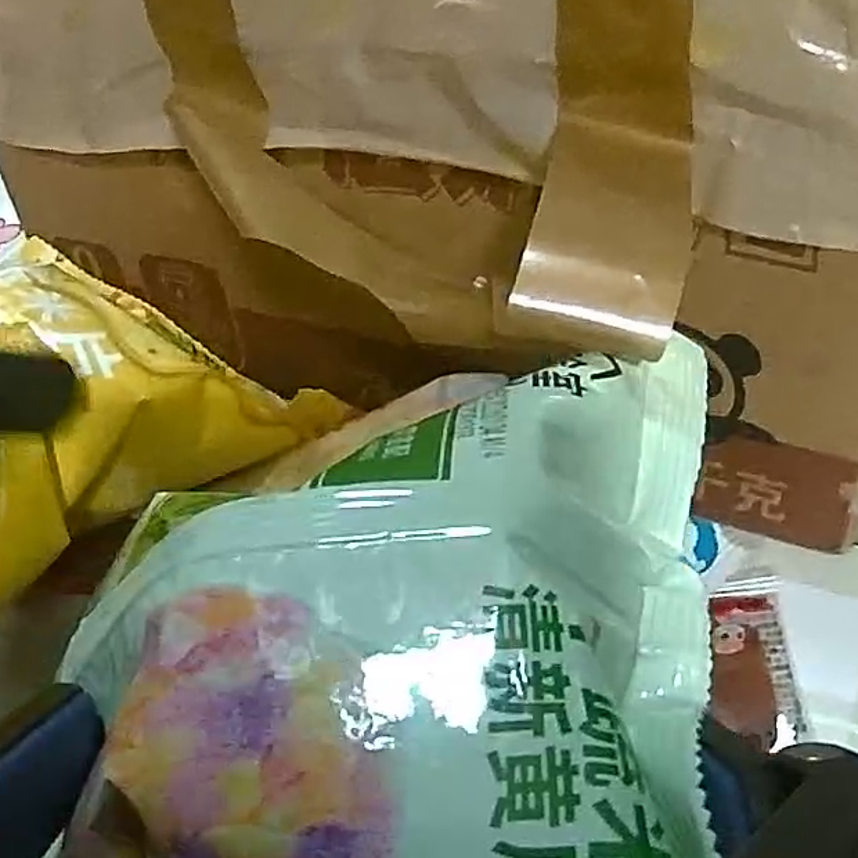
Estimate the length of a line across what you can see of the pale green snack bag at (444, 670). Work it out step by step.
True span ≈ 8.0 cm
Edges: (64, 681), (707, 664)
Span in pixels = √((707 - 64)² + (681 - 664)²) = 643 px
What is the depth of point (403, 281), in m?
0.265
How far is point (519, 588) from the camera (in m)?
0.119
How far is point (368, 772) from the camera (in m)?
0.105
